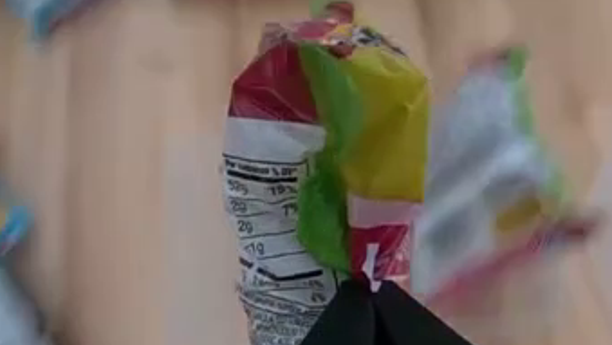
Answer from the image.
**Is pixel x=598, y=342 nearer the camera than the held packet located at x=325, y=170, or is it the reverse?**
The held packet located at x=325, y=170

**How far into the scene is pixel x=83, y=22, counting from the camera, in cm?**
48.6 cm

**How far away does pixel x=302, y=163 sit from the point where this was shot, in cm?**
11.2 cm

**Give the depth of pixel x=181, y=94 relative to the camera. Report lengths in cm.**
44.4 cm

